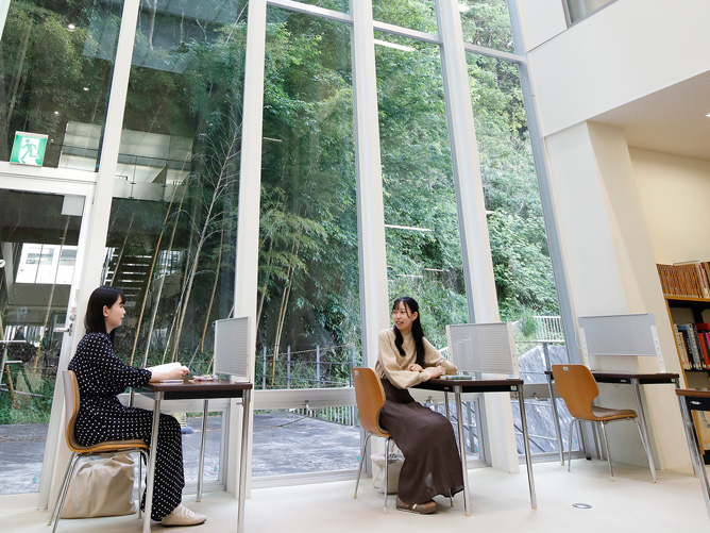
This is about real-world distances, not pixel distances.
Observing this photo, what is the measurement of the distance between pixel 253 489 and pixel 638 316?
3.38 metres

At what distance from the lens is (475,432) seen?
4.11m

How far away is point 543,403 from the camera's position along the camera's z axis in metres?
4.39

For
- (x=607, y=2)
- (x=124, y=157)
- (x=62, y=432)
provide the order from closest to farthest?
(x=62, y=432), (x=124, y=157), (x=607, y=2)

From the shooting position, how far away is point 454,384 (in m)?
2.75

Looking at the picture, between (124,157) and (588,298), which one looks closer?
(124,157)

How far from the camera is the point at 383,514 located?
270 centimetres

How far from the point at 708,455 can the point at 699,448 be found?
2143 mm

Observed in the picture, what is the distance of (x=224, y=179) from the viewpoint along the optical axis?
3822mm

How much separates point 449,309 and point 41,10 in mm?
4161

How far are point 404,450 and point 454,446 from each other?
0.31 meters

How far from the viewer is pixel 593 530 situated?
239 cm

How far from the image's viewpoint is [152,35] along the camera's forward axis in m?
3.87

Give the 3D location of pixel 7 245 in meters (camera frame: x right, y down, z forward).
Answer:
(-2.41, -0.15, 3.18)

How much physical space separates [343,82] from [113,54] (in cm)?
199

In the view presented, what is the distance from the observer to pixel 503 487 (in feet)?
10.8

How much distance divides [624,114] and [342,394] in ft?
11.9

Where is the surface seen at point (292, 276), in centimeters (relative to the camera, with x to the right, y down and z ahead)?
(-52, 8, 387)

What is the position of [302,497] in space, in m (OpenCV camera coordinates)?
(-0.35, 1.55, 3.09)

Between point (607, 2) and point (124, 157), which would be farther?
point (607, 2)

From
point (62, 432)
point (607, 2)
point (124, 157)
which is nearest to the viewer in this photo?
point (62, 432)

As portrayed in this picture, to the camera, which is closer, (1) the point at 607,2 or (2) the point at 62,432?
(2) the point at 62,432

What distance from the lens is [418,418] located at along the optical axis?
9.39 feet
